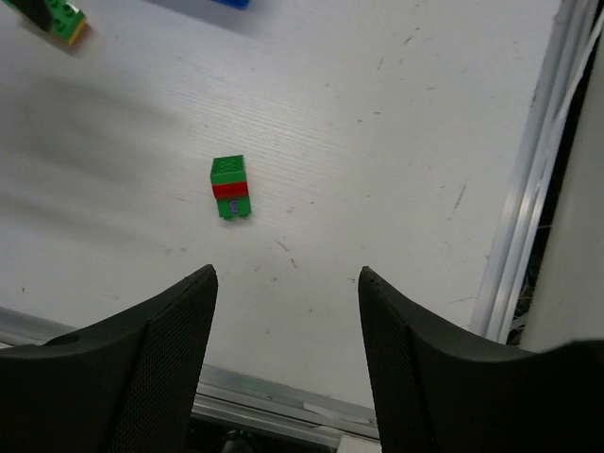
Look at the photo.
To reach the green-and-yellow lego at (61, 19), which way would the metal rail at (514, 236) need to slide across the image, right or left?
left
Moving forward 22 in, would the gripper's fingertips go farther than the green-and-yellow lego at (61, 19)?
Yes.
